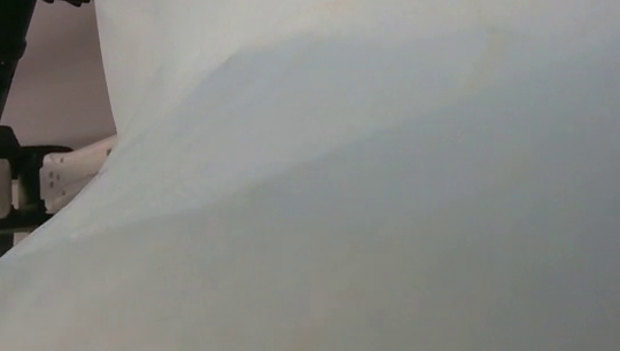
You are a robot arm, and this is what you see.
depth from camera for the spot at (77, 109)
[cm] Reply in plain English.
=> Seen from the camera, the spot at (77, 109) lies at a depth of 67.0 cm.
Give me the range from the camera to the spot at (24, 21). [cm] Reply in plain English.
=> As far as I can tell, the spot at (24, 21) is 23.7 cm from the camera.
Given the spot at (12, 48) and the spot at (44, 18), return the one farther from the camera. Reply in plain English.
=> From the camera's viewpoint, the farther of the spot at (12, 48) and the spot at (44, 18) is the spot at (44, 18).
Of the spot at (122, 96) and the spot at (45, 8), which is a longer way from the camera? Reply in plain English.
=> Of the spot at (122, 96) and the spot at (45, 8), the camera is farther from the spot at (45, 8).
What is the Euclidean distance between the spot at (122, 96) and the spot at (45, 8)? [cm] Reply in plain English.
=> The distance separating the spot at (122, 96) and the spot at (45, 8) is roughly 50.1 cm.
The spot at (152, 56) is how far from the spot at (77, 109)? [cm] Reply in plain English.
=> Going straight from the spot at (77, 109) to the spot at (152, 56) covers 56.9 cm.
